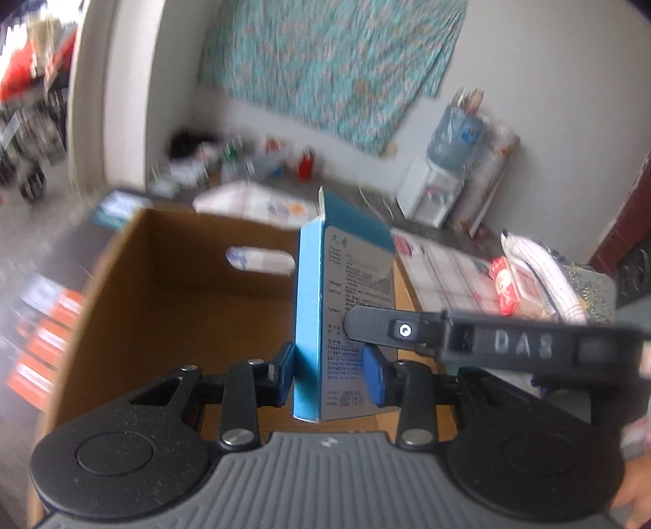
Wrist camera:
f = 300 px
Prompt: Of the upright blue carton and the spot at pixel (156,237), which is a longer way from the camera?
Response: the spot at pixel (156,237)

